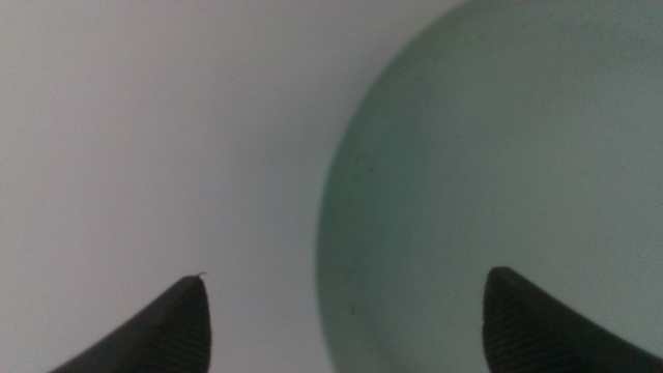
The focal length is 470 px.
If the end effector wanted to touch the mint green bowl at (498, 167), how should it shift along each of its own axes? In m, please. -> 0.058 right, then 0.016 up, then 0.065 forward
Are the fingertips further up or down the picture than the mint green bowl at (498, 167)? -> down
